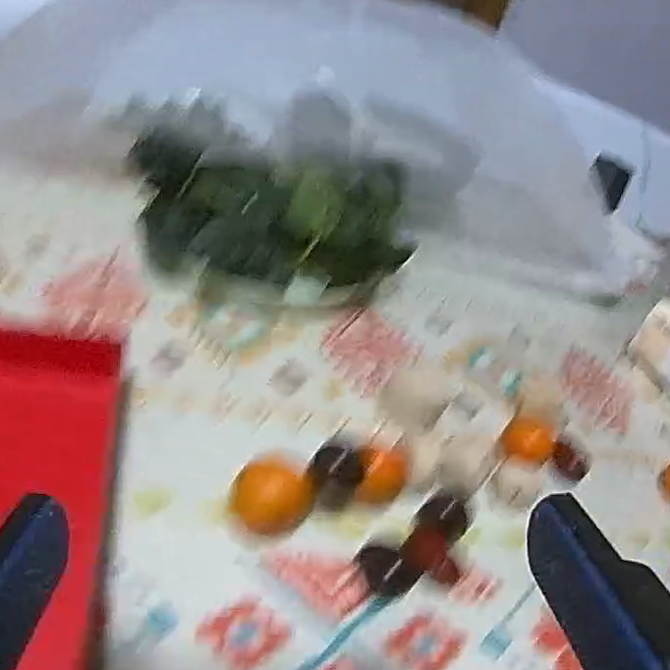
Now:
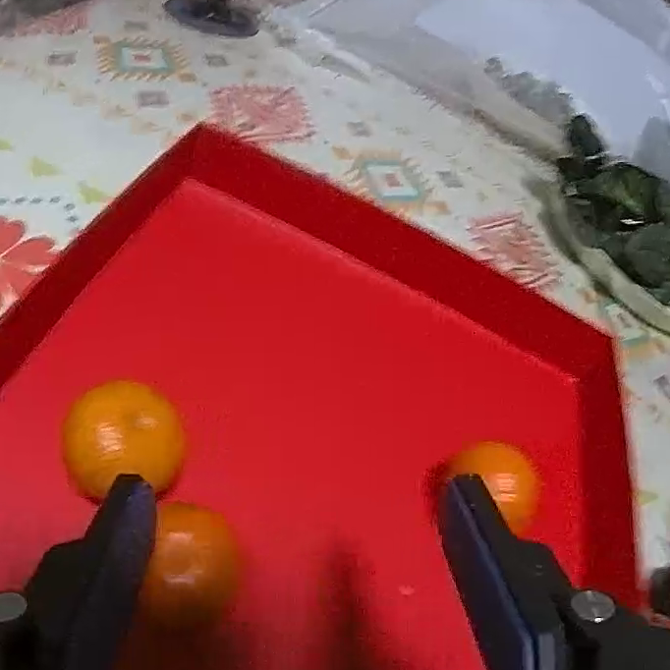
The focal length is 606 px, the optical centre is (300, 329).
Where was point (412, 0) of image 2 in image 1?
[6, 84]
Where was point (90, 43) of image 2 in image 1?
out of view
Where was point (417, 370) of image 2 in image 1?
out of view
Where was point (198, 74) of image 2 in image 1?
out of view
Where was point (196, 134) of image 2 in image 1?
out of view
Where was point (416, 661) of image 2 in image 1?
out of view
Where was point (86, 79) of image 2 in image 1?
out of view
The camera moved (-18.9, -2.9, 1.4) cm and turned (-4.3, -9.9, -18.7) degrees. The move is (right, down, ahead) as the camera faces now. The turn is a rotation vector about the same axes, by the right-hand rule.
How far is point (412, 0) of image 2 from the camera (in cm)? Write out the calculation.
Same point in image 1: (6, 84)
Lens distortion: too large to triangulate
Estimated depth ≈ 46.2 cm
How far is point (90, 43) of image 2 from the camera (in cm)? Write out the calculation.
Same point in image 1: out of view, so can't triangulate
Estimated depth ≈ 36.2 cm
